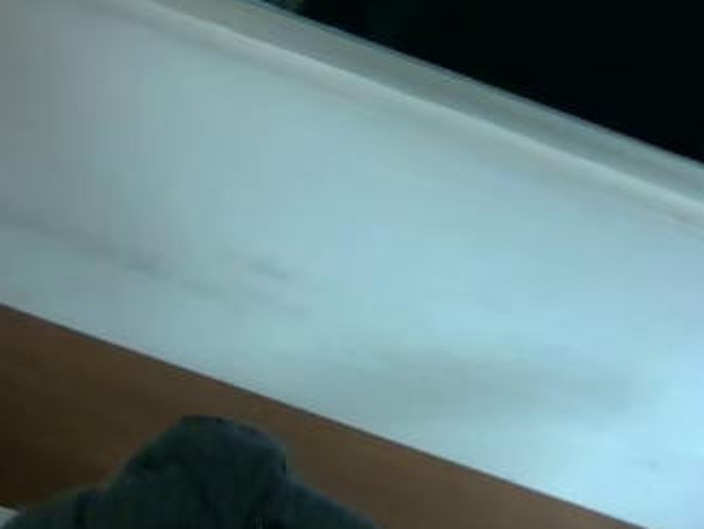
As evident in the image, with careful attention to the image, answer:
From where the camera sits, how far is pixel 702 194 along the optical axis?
1.986 feet

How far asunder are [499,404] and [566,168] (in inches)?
10.71

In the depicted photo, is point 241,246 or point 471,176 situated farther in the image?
point 241,246

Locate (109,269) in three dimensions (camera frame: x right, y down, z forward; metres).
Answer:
(-0.244, 0.005, 0.679)

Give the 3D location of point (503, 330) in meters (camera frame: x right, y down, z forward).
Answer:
(0.137, 0.063, 0.688)

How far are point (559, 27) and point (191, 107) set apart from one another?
0.33 metres

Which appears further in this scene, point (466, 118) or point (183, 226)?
point (183, 226)

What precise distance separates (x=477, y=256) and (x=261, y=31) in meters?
0.27

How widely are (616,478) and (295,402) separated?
354mm

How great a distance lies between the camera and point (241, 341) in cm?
72.4

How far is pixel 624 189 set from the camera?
595mm

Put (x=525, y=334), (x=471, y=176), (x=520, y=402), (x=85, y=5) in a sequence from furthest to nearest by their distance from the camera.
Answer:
(x=520, y=402)
(x=525, y=334)
(x=471, y=176)
(x=85, y=5)

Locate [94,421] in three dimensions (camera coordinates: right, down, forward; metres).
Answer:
(-0.255, 0.156, 0.661)

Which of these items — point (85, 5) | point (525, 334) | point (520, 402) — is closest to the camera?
point (85, 5)

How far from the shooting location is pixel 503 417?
0.76 meters

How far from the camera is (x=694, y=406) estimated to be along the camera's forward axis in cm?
72.9

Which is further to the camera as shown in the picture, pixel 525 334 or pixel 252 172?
pixel 525 334

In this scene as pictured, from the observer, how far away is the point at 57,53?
21.71 inches

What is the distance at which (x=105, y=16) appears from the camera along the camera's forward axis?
20.94 inches

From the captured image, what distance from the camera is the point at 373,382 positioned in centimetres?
74.3

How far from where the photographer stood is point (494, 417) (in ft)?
2.49

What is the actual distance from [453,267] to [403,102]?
16.3 centimetres

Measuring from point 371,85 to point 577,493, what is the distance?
0.53m
